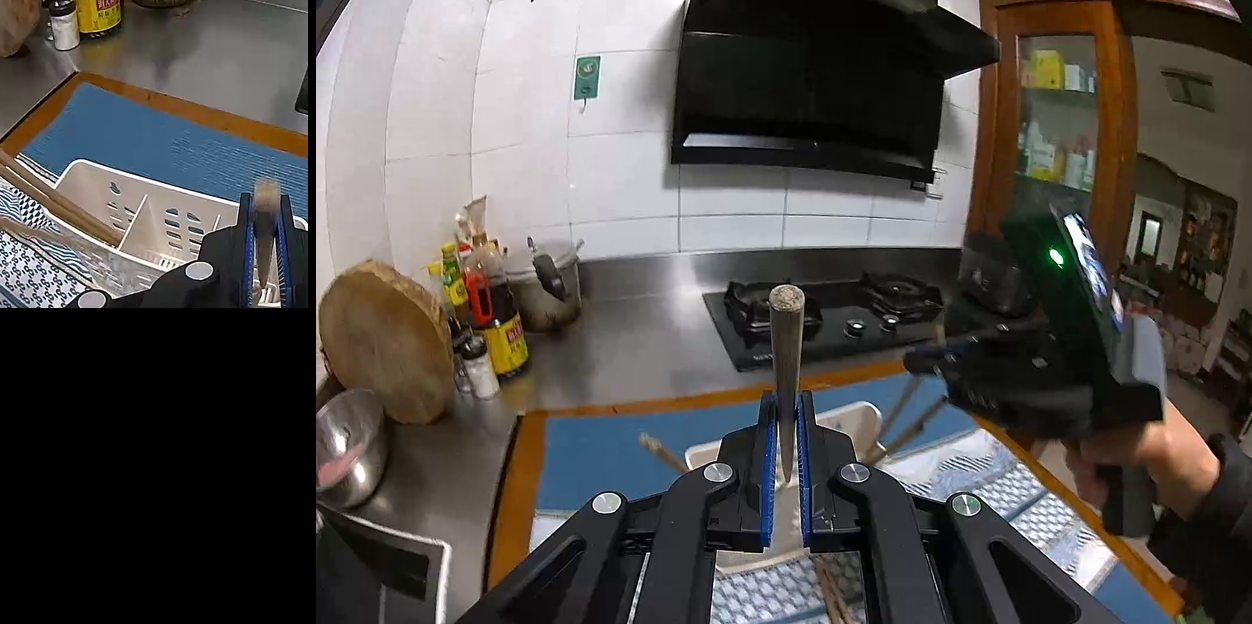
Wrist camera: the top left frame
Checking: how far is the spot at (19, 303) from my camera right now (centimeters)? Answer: 34.8 centimeters
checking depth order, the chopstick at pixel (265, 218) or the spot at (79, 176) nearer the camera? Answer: the chopstick at pixel (265, 218)
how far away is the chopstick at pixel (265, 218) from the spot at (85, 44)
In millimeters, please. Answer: 737 millimeters
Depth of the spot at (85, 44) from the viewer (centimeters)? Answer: 76.2 centimeters
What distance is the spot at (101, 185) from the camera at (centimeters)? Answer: 29.7 centimeters
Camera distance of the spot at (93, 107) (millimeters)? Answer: 546 millimeters
